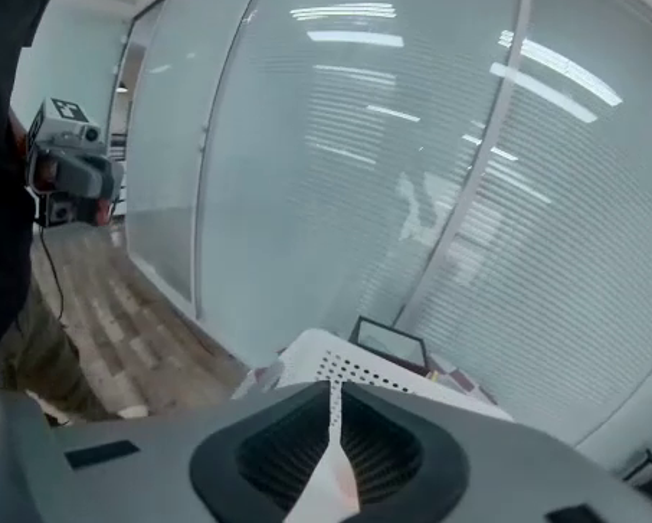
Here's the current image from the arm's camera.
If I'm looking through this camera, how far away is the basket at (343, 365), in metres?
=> ~0.299 metres
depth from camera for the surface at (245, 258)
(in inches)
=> ~41.3 inches
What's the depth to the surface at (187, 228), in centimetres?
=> ~124.1 centimetres
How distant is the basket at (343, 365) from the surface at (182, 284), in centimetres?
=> ~160.5 centimetres
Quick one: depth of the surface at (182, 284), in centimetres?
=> ~146.5 centimetres
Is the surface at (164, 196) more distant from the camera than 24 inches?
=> yes
